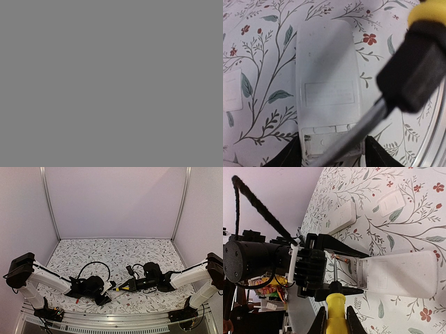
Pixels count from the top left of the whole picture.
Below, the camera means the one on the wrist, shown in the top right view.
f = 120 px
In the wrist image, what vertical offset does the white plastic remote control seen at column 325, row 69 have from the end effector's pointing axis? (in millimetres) Move 55 millimetres up.
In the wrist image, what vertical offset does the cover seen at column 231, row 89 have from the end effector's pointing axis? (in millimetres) Move 34 millimetres up.
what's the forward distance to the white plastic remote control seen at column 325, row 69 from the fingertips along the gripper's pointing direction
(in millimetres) Roughly 28 millimetres ahead of the tips.
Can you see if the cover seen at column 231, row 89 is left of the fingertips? yes
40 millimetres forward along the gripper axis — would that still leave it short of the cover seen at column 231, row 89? no
